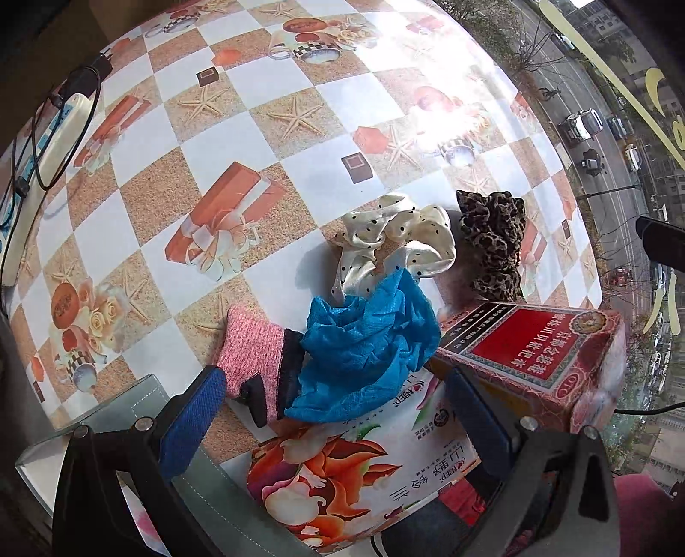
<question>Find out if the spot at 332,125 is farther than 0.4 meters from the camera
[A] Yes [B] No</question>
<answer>[B] No</answer>
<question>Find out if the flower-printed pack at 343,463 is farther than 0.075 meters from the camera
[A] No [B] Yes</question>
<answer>[B] Yes</answer>
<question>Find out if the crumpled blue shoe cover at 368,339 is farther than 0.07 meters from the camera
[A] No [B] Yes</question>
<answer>[B] Yes</answer>
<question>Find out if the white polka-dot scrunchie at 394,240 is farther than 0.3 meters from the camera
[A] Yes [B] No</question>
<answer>[B] No</answer>
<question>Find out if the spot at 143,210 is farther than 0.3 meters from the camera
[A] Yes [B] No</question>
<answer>[B] No</answer>
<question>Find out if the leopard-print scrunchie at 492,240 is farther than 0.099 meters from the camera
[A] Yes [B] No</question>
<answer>[A] Yes</answer>
